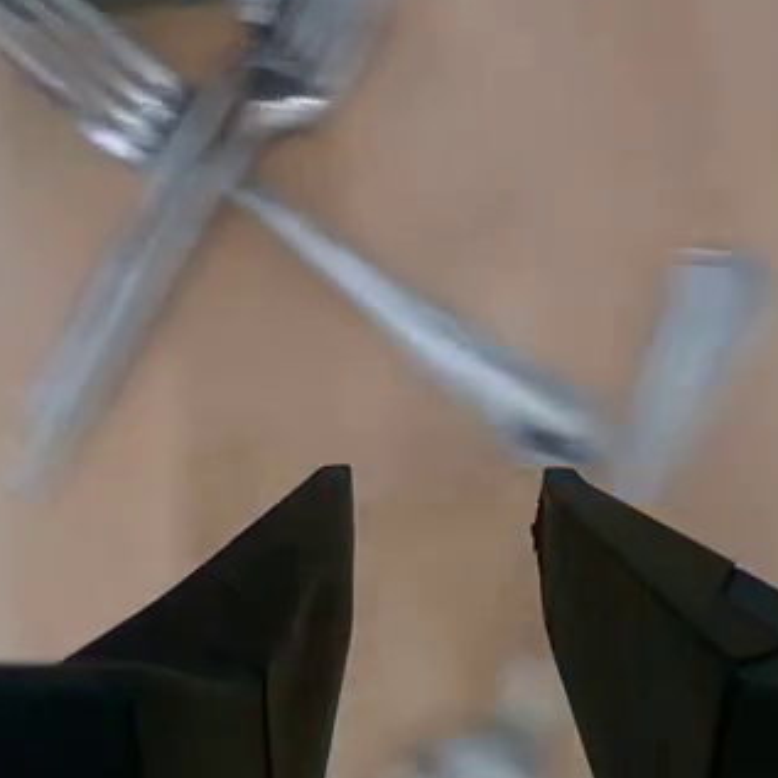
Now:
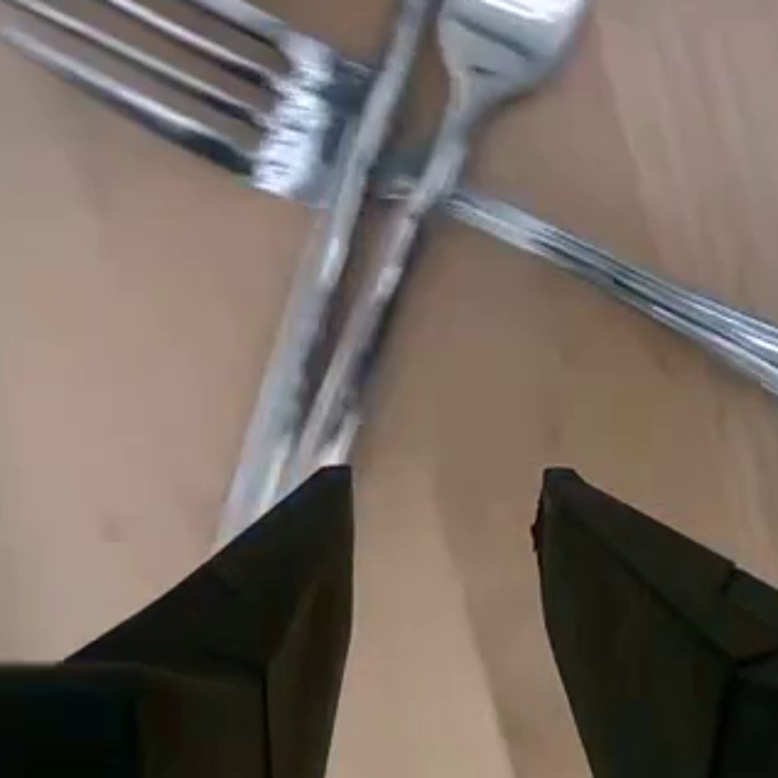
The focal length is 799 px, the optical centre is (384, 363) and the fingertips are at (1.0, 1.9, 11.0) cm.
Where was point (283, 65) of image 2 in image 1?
[148, 82]
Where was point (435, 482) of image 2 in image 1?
[183, 381]
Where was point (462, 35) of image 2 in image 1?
[266, 84]
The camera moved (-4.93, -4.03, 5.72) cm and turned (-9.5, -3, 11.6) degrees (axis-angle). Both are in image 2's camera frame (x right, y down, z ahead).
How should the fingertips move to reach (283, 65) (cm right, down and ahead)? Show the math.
Match in image 1: (148, 82)
Lens distortion: small
Without the rotation = (148, 82) rotated by (9.5, 3, -11.6) degrees = (110, -17)
Shift in x = 110 - 283 = -173 px
Pixels from centre = 110 - 384 = -274 px
Depth = (focal length * move right - pixels from centre * move ahead) / shift = (799 * (-4.93) - (-274) * 5.72) / (-173) = (-3939.07 - (-1567.28)) / (-173) = -2371.79 / (-173) = 13.7 cm
Right of the camera = (x - centre x) * depth / focal length = (283 - 384) * 13.7 / 799 = -1.7 cm
Down from the camera = (y - centre y) * depth / focal length = (65 - 363) * 13.7 / 799 = -5.1 cm
Offset = (right, down, depth) - fingertips = (-1.7, -5.1, 13.7) - (1.0, 1.9, 11.0) = (-2.7, -7.0, 2.7) cm
Between the fingers? no
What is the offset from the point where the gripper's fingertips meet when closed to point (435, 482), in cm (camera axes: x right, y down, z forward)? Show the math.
Match in image 1: (183, 381)
Lens distortion: small
Without the rotation = (183, 381) rotated by (9.5, 3, -11.6) degrees = (220, 285)
Shift in x = 220 - 435 = -215 px
Pixels from centre = 220 - 384 = -164 px
Depth = (focal length * move right - pixels from centre * move ahead) / shift = (799 * (-4.93) - (-164) * 5.72) / (-215) = (-3939.07 - (-938.08)) / (-215) = -3000.99 / (-215) = 14.0 cm
Right of the camera = (x - centre x) * depth / focal length = (435 - 384) * 14.0 / 799 = 0.9 cm
Down from the camera = (y - centre y) * depth / focal length = (482 - 363) * 14.0 / 799 = 2.1 cm
Offset = (right, down, depth) - fingertips = (0.9, 2.1, 14.0) - (1.0, 1.9, 11.0) = (-0.1, 0.2, 3.0) cm
Between the fingers? no
